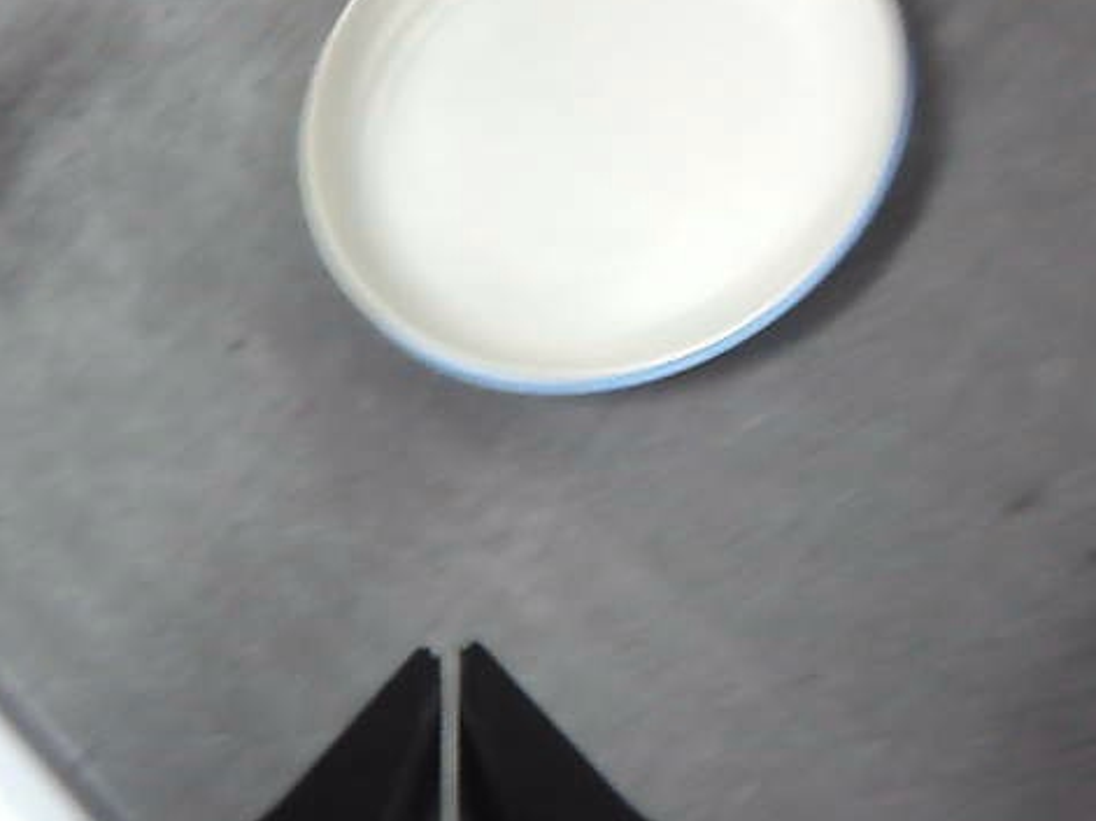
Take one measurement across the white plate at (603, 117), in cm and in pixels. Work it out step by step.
Real size ≈ 20.8 cm
Edges: (301, 133), (904, 133)
Size in the image = 904 − 301 = 603 px
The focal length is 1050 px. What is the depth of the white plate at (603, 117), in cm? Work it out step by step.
Distance from the camera = focal length × real size / size in the image = 1050 × 20.8 / 603 = 36.2 cm
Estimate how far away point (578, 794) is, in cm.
8.7
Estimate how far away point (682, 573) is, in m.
0.329
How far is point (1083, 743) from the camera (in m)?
0.281
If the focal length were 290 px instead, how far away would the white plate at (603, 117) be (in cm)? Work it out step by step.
Distance from the camera = focal length × real size / size in the image = 290 × 20.8 / 603 = 10.0 cm
